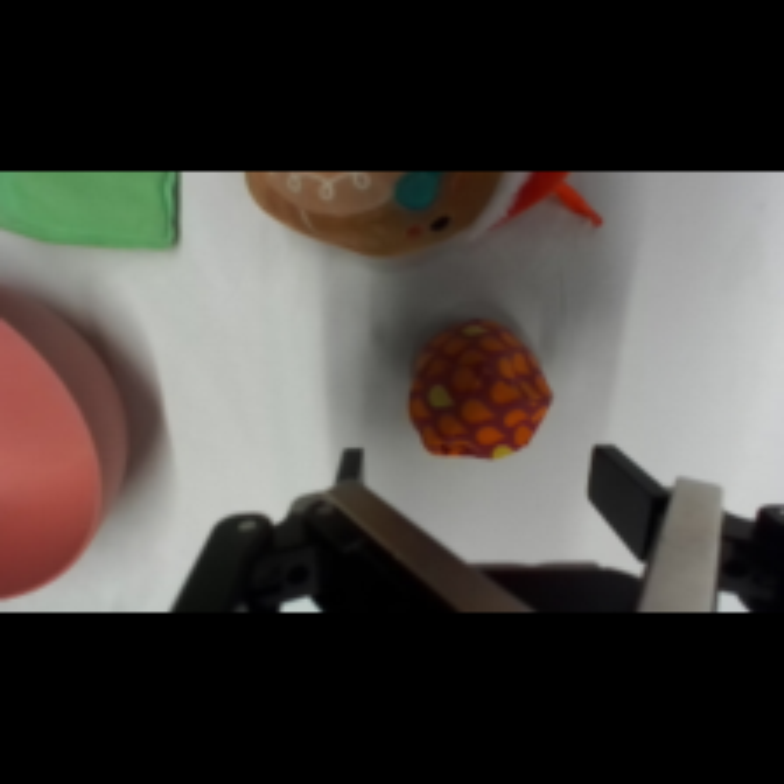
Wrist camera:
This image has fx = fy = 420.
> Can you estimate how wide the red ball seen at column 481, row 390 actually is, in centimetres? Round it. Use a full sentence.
The real-world width of the red ball seen at column 481, row 390 is close to 6 cm.
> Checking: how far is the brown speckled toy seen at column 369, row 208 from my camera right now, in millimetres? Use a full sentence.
The distance from the camera to the brown speckled toy seen at column 369, row 208 is 146 mm.
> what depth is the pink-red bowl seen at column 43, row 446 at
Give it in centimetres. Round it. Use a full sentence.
In this image, the depth of the pink-red bowl seen at column 43, row 446 is roughly 25 cm.
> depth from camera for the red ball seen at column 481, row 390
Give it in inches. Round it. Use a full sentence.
The camera sees the red ball seen at column 481, row 390 at a depth of 7 in.
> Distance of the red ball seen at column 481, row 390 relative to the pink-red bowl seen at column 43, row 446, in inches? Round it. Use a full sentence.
Measured in 3D, the distance from the pink-red bowl seen at column 43, row 446 to the red ball seen at column 481, row 390 is 10 in.
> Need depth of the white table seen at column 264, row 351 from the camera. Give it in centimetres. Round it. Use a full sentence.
Measured from the camera, the white table seen at column 264, row 351 is 23 cm away.
